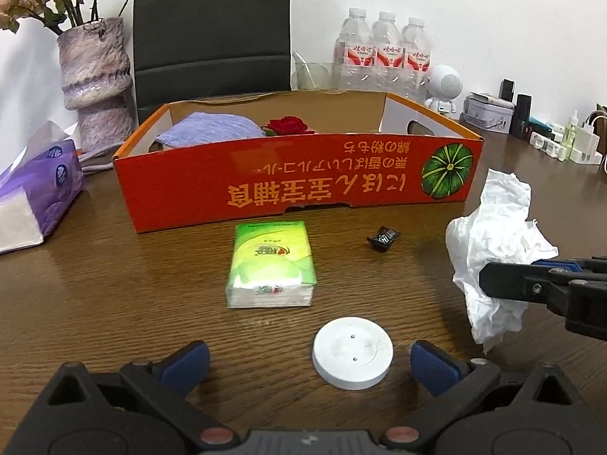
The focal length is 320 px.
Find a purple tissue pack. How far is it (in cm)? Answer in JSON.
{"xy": [49, 174], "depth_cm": 23.8}
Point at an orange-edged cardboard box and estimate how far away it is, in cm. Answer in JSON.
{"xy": [377, 147], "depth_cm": 24.3}
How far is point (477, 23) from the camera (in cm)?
50.8
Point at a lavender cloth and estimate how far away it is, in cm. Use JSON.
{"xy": [200, 128], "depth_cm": 25.6}
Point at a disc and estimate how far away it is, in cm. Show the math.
Position in the image: (351, 348)
Edge pixels: (312, 353), (392, 353)
Size in pixels = 392 - 312 = 80 px
True size ≈ 4.1 cm
Distance = focal length · true size / size in pixels = 320 · 4.1 / 80 = 16.4 cm
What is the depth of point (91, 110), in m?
0.398
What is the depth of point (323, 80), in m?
0.548
